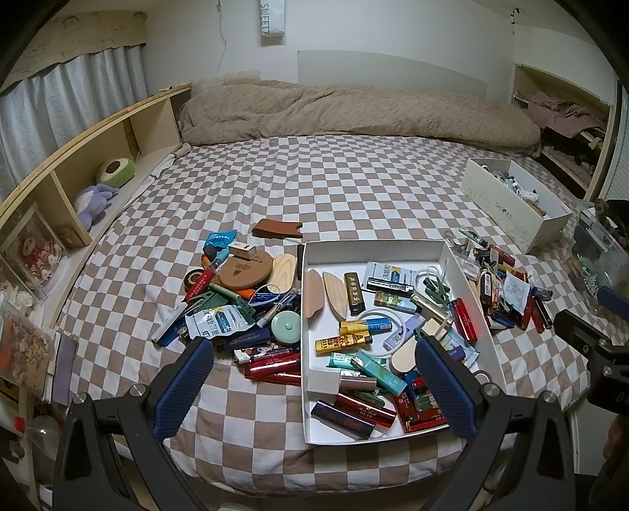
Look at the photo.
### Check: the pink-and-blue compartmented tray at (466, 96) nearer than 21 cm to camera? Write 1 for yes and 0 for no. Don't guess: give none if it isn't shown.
none

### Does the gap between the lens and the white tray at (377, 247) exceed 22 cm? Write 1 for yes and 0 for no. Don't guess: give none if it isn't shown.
1

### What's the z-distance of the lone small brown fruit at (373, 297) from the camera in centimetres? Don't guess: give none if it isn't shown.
none

